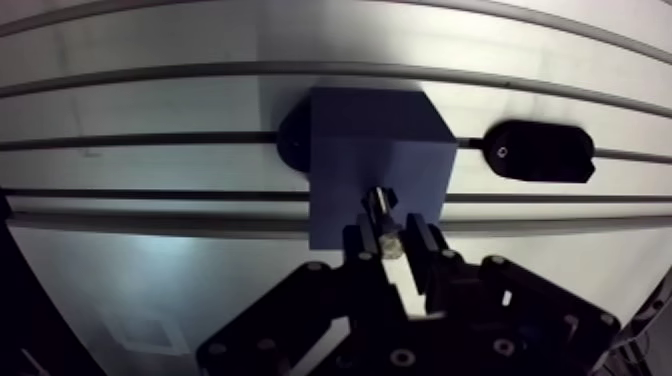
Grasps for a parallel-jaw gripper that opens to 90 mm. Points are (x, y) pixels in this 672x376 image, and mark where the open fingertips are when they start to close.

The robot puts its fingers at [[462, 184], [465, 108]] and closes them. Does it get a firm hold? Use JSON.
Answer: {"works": false, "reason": "misses"}

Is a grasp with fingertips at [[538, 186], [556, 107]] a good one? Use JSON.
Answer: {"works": true}

